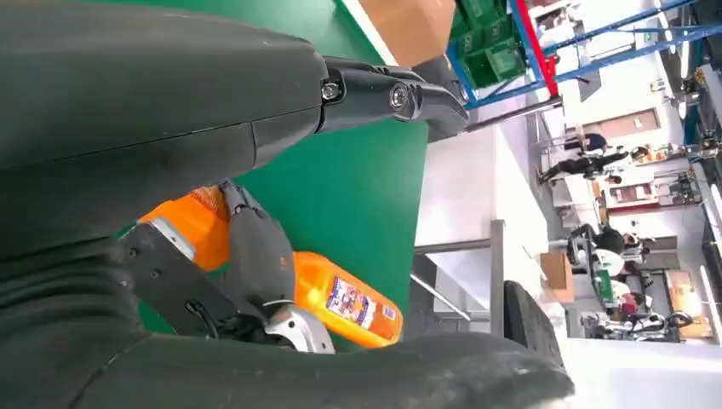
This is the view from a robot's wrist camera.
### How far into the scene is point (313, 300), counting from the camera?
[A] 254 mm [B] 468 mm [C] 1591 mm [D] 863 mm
B

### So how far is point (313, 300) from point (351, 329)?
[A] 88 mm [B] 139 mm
A

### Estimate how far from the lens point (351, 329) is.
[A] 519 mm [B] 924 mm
A

